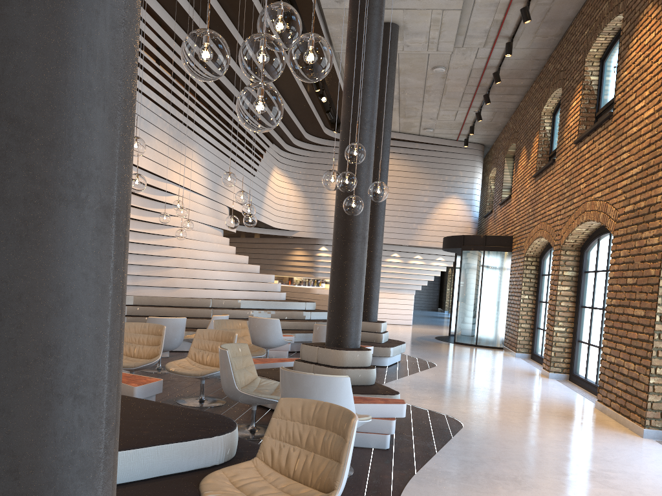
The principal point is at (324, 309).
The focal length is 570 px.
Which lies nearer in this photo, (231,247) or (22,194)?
(22,194)

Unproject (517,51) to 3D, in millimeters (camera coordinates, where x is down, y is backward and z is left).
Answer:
(-5079, -11197, -3794)

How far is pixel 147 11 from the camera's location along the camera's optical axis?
8.53m

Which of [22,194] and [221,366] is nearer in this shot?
[22,194]

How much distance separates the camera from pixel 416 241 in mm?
18383

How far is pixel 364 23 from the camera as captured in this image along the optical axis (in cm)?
577

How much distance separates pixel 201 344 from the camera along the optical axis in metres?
6.39

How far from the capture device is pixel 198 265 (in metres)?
10.6

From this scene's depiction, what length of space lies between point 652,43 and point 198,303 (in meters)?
7.80

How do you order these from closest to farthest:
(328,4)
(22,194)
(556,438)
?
(22,194) → (556,438) → (328,4)

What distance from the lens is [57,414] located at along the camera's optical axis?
2.29 feet

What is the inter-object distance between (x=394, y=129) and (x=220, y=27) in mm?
8666

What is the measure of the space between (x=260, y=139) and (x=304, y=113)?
1373mm

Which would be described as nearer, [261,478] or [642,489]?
[261,478]

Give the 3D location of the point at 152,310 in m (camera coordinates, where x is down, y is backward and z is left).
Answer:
(0.01, -9.95, 3.01)

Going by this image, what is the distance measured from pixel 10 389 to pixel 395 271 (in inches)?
754

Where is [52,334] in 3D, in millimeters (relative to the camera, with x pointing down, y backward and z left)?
(30, -682, 326)

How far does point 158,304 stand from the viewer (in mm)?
10090

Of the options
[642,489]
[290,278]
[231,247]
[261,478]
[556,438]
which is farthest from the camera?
[290,278]

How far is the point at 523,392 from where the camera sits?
8124 mm

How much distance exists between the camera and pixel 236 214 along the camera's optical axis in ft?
46.7

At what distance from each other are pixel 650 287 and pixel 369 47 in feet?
12.6

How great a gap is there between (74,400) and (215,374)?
5.25 metres
